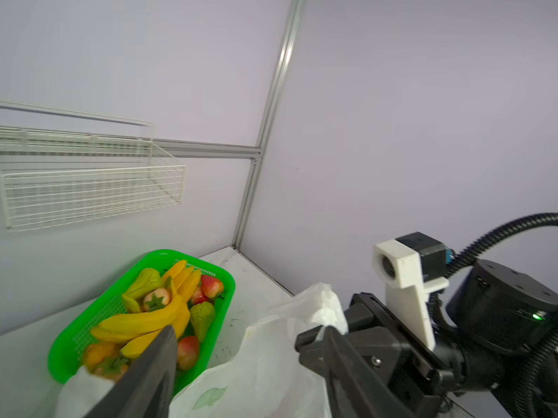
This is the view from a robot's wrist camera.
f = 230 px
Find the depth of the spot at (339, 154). Roughly 0.752 m
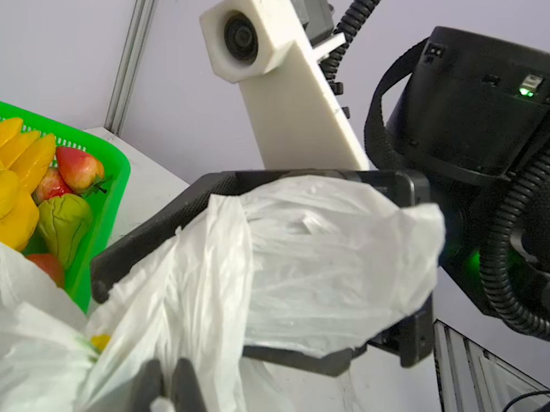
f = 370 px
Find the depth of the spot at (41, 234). Roughly 0.376 m
